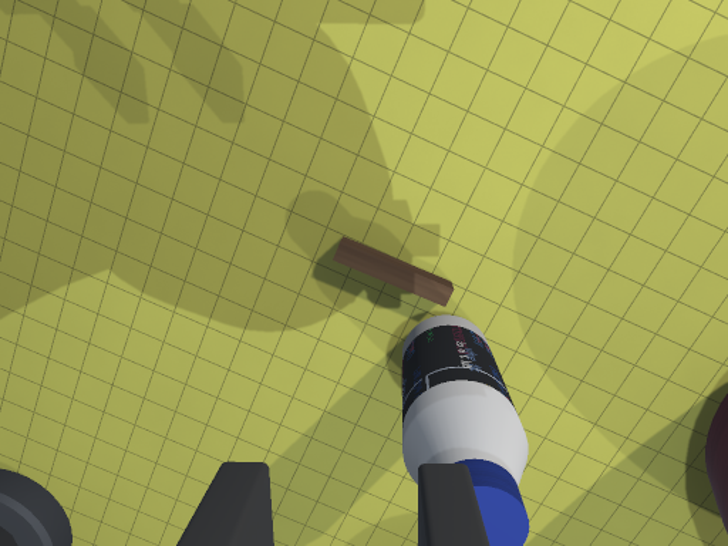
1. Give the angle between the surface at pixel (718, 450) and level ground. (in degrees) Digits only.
72
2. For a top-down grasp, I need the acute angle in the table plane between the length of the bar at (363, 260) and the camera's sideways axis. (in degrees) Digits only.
22
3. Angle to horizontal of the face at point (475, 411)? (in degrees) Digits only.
66
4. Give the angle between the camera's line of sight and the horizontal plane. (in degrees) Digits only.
74
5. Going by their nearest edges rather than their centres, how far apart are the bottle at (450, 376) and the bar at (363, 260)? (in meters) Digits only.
0.009
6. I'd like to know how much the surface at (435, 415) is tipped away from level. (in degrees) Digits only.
66
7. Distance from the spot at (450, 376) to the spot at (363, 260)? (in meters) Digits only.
0.076
